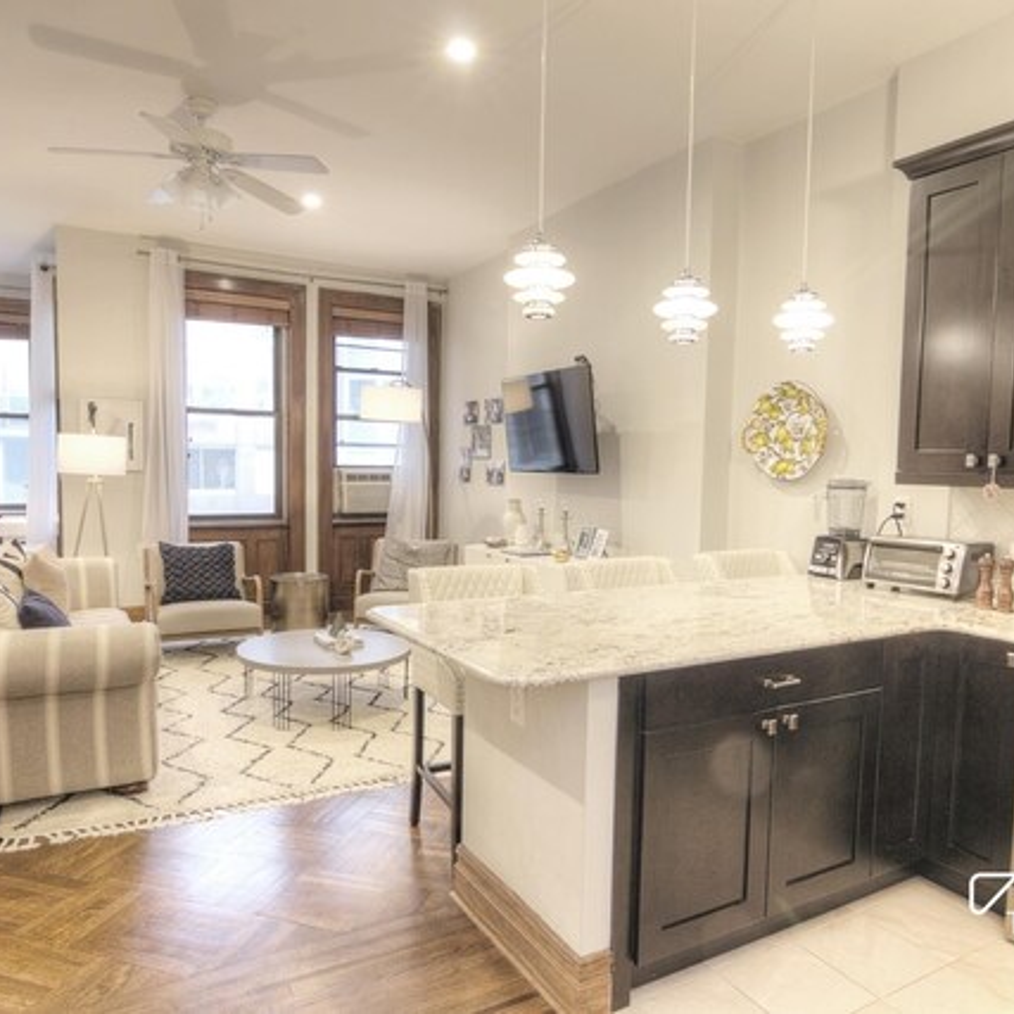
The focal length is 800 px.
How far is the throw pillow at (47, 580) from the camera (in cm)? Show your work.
Endpoints: (27, 552), (69, 611)
Physical span ≈ 44.4 cm
Span in the image = √((69 − 27)² + (611 − 552)²) = 72 px
Distance from the camera = focal length × physical span ÷ span in the image = 800 × 44.4 ÷ 72 = 493.3 cm
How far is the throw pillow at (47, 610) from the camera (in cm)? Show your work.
Endpoints: (18, 619), (70, 619)
Physical span ≈ 22.3 cm
Span in the image = 70 − 18 = 52 px
Distance from the camera = focal length × physical span ÷ span in the image = 800 × 22.3 ÷ 52 = 343.1 cm
